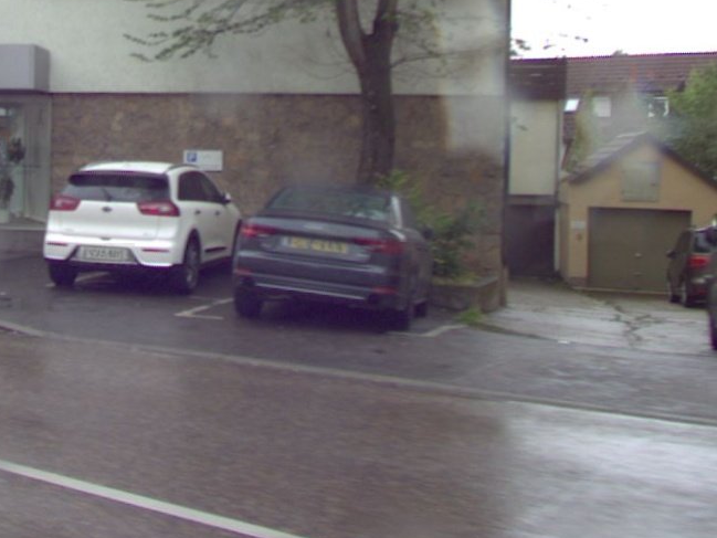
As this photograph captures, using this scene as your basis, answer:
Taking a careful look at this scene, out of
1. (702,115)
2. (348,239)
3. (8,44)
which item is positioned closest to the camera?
(348,239)

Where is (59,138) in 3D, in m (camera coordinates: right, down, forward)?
(-4.71, -1.99, 17.06)

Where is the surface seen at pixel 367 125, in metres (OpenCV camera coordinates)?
(0.10, -1.95, 15.84)

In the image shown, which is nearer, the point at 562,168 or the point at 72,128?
the point at 72,128

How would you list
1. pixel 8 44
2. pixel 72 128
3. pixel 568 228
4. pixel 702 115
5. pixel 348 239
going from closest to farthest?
pixel 348 239, pixel 8 44, pixel 72 128, pixel 568 228, pixel 702 115

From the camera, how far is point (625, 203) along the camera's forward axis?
31.3 metres

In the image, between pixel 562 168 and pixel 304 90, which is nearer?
pixel 304 90

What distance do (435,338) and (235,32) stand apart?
326 inches

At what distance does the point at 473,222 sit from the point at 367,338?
6300mm

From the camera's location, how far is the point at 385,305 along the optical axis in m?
10.8

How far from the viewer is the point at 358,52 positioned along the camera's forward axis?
15607 millimetres

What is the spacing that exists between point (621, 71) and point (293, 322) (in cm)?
5783

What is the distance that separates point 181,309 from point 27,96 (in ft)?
28.5

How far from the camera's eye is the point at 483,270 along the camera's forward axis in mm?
16889

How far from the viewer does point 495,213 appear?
17642 millimetres

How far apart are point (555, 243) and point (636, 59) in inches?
1386

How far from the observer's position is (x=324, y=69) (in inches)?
673

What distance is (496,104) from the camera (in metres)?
17.5

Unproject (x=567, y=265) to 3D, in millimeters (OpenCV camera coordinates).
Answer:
(5338, -161, 31781)

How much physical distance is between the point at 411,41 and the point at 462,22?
802mm

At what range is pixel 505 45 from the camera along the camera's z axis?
14.4 meters

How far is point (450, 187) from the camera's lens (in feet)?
57.6
